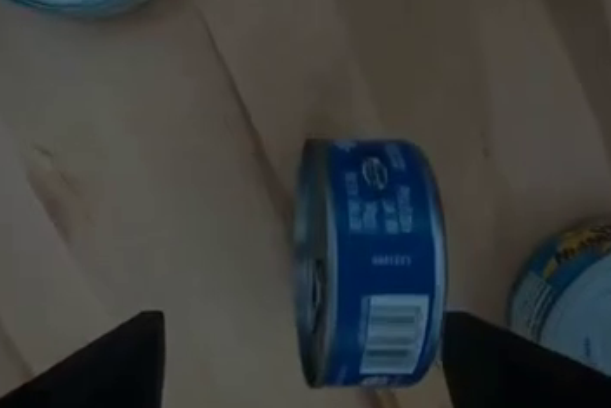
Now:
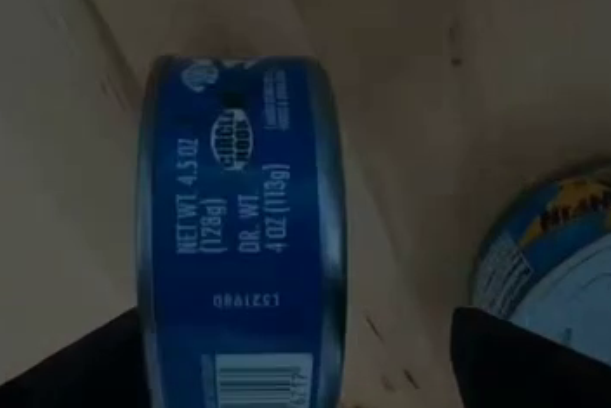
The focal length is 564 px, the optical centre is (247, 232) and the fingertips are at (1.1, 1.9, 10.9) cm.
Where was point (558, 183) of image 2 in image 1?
[563, 235]
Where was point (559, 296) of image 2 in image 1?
[577, 309]
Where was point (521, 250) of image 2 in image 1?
[544, 280]
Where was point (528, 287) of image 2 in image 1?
[553, 302]
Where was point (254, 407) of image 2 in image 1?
[389, 339]
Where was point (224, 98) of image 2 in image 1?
[365, 153]
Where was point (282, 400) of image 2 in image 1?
[407, 333]
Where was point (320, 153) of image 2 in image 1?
[426, 182]
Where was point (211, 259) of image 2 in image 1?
[369, 237]
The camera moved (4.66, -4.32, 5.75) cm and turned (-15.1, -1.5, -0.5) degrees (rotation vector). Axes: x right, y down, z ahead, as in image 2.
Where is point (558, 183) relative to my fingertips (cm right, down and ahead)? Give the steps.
Match in image 1: (563, 235)
Lens distortion: small
With the camera's turn undone = (563, 235) rotated by (15.1, 1.5, 0.5) degrees = (595, 85)
Parallax in y = 85 - 183 = -98 px
Pixels from centre = 85 - 232 = -147 px
Depth = (focal length * move down - pixels from centre * move ahead) / parallax = (564 * (-4.32) - (-147) * 5.75) / (-98) = (-2436.48 - (-845.25)) / (-98) = -1591.23 / (-98) = 16.2 cm
Right of the camera = (x - centre x) * depth / focal length = (558 - 247) * 16.2 / 564 = 8.9 cm
Down from the camera = (y - centre y) * depth / focal length = (183 - 232) * 16.2 / 564 = -1.4 cm
Offset = (right, down, depth) - fingertips = (8.9, -1.4, 16.2) - (1.1, 1.9, 10.9) = (7.8, -3.3, 5.3) cm
Would the fingertips close on that exact spot? no
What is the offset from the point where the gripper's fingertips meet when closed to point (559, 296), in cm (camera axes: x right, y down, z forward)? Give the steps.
Match in image 1: (577, 309)
Lens distortion: small
With the camera's turn undone = (577, 309) rotated by (15.1, 1.5, 0.5) degrees = (597, 163)
Parallax in y = 163 - 296 = -133 px
Pixels from centre = 163 - 232 = -69 px
Depth = (focal length * move down - pixels from centre * move ahead) / parallax = (564 * (-4.32) - (-69) * 5.75) / (-133) = (-2436.48 - (-396.75)) / (-133) = -2039.73 / (-133) = 15.3 cm
Right of the camera = (x - centre x) * depth / focal length = (559 - 247) * 15.3 / 564 = 8.5 cm
Down from the camera = (y - centre y) * depth / focal length = (296 - 232) * 15.3 / 564 = 1.7 cm
Offset = (right, down, depth) - fingertips = (8.5, 1.7, 15.3) - (1.1, 1.9, 10.9) = (7.4, -0.2, 4.4) cm
Would the fingertips close on that exact spot? no
